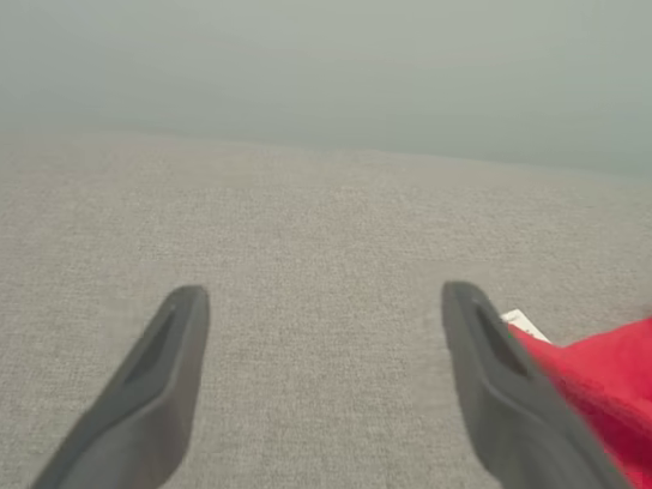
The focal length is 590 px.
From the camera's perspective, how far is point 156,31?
722mm

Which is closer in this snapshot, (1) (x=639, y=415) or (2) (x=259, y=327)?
(1) (x=639, y=415)

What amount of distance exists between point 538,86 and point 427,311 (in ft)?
1.95

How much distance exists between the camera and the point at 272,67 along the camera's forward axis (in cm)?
75.3

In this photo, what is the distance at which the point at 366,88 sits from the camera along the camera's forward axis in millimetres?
774

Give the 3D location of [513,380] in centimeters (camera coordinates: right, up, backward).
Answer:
(2.5, -1.8, -7.9)

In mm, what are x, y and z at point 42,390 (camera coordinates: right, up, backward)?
(-109, -56, -226)

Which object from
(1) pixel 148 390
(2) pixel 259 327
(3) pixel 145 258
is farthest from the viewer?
(3) pixel 145 258

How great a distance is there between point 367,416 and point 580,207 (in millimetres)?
269

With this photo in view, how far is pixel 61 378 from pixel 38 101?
637 millimetres

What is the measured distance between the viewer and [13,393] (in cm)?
22.3

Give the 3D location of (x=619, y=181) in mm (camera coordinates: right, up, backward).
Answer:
(241, 52, -482)

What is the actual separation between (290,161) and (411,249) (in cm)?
14.4

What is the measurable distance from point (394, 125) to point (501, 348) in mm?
739

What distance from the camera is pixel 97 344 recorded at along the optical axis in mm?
248

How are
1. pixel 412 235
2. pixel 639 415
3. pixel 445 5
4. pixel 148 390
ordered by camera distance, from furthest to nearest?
pixel 445 5, pixel 412 235, pixel 639 415, pixel 148 390

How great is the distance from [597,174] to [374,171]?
201 mm

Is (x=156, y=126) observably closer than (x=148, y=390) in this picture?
No

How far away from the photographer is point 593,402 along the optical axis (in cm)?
23.6

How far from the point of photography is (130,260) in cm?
30.0

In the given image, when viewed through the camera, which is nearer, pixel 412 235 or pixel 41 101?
pixel 412 235

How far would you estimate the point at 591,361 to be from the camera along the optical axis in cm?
26.2

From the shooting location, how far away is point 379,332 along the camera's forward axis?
0.895 feet
